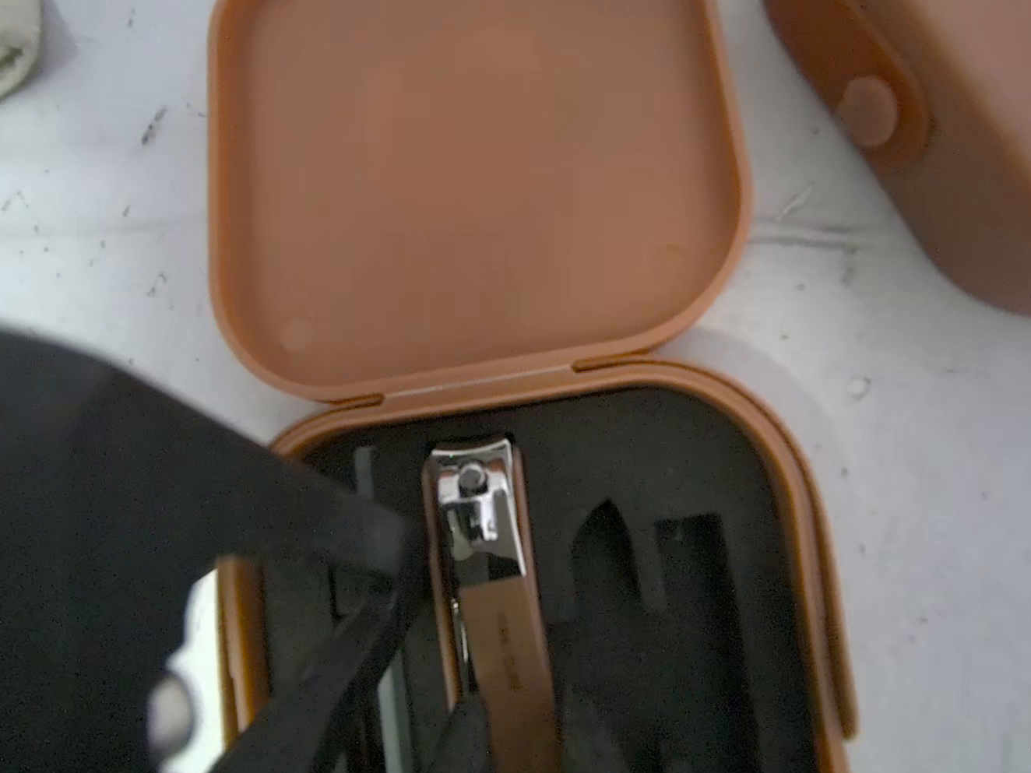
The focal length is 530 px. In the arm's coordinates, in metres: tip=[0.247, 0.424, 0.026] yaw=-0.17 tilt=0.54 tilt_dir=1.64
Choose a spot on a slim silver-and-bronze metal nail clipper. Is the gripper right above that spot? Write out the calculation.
Slim silver-and-bronze metal nail clipper: pixel (479, 501)
Going straight down, the gripper lands at: (523, 725)
Gap right in the picture ≈ -0.008 m
Gap up in the picture ≈ 0.038 m
Picture right, in the arm's axes = (cos(yaw), sin(yaw)) = (cos(-0.17), sin(-0.17)) = (0.986, -0.169)
Picture up, in the arm's axes = (-sin(yaw), cos(yaw)) = (0.169, 0.986)
Move = gap right * picture right + gap up * picture up = -0.008 * (0.986, -0.169) + 0.038 * (0.169, 0.986) = (-0.001, 0.039) m
New position = tip + move = (0.247, 0.424) + (-0.001, 0.039) = (0.246, 0.463) m
Length of the move = sqrt((-0.001)^2 + 0.039^2) = 0.039 m
Lined up (within 0.02 m)? 0.039 >= 0.02, so no
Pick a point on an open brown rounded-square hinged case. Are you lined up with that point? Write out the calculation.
Open brown rounded-square hinged case: pixel (802, 614)
Going straight down, the gripper lands at: (523, 725)
Gap right in the picture ≈ 0.047 m
Gap up in the picture ≈ 0.021 m
Picture right, in the arm's axes = (cos(yaw), sin(yaw)) = (cos(-0.17), sin(-0.17)) = (0.986, -0.169)
Picture up, in the arm's axes = (-sin(yaw), cos(yaw)) = (0.169, 0.986)
Move = gap right * picture right + gap up * picture up = 0.047 * (0.986, -0.169) + 0.021 * (0.169, 0.986) = (0.050, 0.013) m
New position = tip + move = (0.247, 0.424) + (0.050, 0.013) = (0.297, 0.437) m
Length of the move = sqrt(0.050^2 + 0.013^2) = 0.052 m
Lined up (within 0.02 m)? 0.052 >= 0.02, so no
